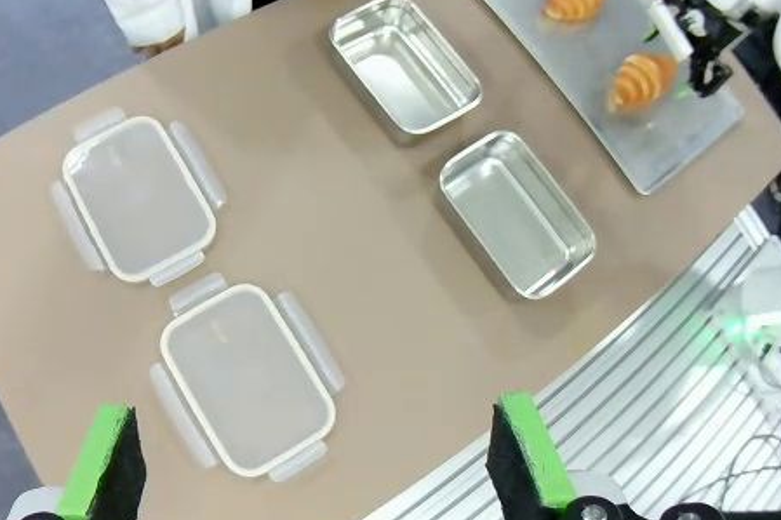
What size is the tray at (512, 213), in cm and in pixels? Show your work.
Actual span ≈ 19.0 cm
Edge pixels: (463, 149), (562, 282)
Span in pixels = √((562 − 463)² + (282 − 149)²) = 166 px
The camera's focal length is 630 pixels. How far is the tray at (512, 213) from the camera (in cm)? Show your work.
Distance from the camera = focal length × actual span / span in pixels = 630 × 19.0 / 166 = 72.1 cm
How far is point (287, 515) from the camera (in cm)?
61.1
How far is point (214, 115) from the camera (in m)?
0.74
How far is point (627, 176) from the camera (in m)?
0.78
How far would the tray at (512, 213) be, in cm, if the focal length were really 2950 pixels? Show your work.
Distance from the camera = focal length × actual span / span in pixels = 2950 × 19.0 / 166 = 337.7 cm
